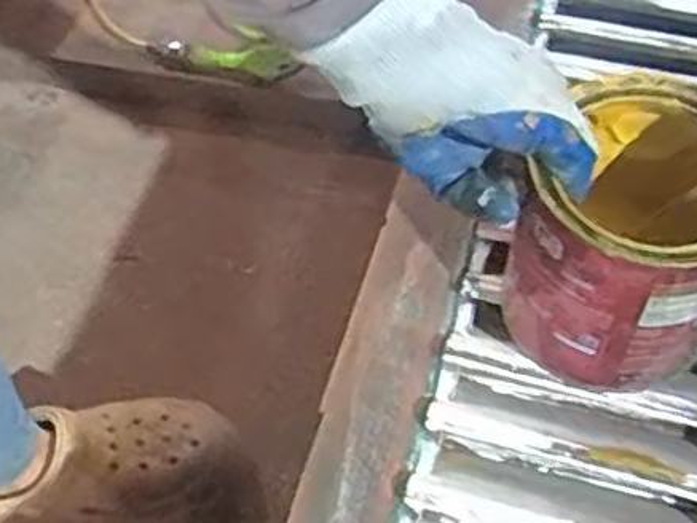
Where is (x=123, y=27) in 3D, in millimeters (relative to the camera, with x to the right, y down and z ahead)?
(-261, -271, 1152)

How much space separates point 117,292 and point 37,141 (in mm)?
258

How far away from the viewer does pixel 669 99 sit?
474 mm

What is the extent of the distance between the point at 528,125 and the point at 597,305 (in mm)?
96

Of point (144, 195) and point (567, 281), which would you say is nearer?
point (567, 281)

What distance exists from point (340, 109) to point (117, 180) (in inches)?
10.18

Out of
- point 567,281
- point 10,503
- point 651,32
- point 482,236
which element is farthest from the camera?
point 10,503

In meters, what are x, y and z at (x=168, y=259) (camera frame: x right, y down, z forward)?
(-0.187, -0.002, 1.031)

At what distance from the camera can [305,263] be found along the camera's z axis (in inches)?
40.48

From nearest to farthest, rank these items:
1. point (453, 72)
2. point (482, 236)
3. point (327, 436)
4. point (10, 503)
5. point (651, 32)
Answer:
1. point (453, 72)
2. point (327, 436)
3. point (482, 236)
4. point (651, 32)
5. point (10, 503)

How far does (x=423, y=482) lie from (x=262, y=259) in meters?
0.573

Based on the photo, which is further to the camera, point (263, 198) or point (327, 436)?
point (263, 198)

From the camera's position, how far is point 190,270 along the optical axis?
1.022 m

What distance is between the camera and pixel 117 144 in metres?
1.128

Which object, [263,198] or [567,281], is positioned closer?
[567,281]

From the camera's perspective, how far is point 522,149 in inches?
16.74

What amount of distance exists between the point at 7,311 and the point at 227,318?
0.225m

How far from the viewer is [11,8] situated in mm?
1198

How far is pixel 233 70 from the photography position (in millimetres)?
1103

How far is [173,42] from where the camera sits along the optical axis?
1.105 metres

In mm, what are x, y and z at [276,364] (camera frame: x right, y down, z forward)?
(-70, 100, 960)

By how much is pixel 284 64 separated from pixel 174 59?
5.40 inches

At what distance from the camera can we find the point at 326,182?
1.076 meters
